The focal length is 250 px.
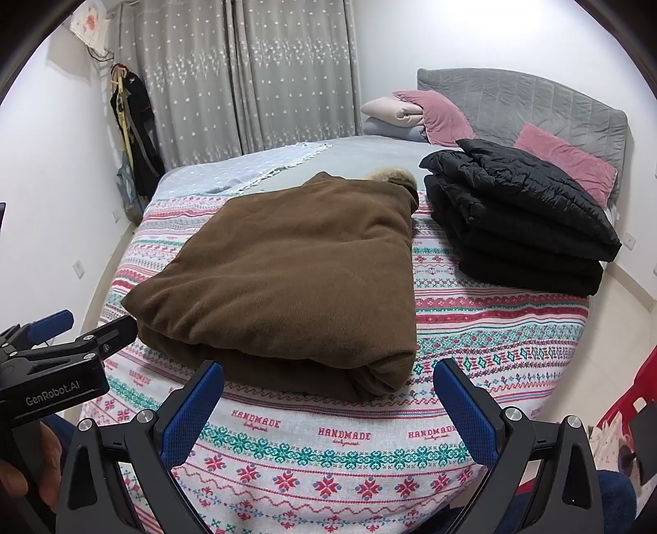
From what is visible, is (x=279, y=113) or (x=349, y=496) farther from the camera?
(x=279, y=113)

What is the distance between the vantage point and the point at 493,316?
0.272 m

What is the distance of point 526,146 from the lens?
94.0 centimetres

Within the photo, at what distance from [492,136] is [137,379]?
2.012 metres

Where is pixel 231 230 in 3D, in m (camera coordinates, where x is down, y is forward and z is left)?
(-0.071, 0.289, 0.119)

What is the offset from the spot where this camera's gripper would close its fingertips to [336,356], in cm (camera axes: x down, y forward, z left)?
(1.1, 4.5, -0.4)

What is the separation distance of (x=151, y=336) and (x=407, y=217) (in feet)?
1.205

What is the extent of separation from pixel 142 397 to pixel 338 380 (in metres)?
0.195

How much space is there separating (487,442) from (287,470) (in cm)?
15.5

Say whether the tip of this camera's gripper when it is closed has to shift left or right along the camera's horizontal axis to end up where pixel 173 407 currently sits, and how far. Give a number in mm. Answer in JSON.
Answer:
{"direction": "left", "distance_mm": 56}

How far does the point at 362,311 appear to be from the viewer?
0.621 ft

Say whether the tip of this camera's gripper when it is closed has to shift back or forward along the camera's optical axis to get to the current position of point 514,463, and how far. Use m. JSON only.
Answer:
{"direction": "back", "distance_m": 0.087}

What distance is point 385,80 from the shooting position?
1882 mm

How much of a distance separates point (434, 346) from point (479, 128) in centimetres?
184.2

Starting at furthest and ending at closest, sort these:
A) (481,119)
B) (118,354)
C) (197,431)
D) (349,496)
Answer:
(481,119), (118,354), (349,496), (197,431)

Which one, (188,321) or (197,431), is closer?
(197,431)

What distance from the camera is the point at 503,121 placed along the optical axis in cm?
111.2

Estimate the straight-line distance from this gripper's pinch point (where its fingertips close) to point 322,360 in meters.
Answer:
0.052

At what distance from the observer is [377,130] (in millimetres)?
1609

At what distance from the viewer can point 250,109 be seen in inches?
72.58

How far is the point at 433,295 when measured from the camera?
0.310 meters

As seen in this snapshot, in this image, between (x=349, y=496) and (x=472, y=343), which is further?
(x=472, y=343)

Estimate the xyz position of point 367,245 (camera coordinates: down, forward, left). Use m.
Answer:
(-0.047, 0.268, -0.041)

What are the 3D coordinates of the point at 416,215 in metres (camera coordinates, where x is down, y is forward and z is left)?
(-0.156, 0.506, -0.187)

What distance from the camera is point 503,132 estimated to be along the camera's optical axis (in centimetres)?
114.5

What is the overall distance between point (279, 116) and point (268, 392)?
257.9cm

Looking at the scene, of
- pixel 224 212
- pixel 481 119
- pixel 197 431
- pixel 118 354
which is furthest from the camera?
pixel 481 119
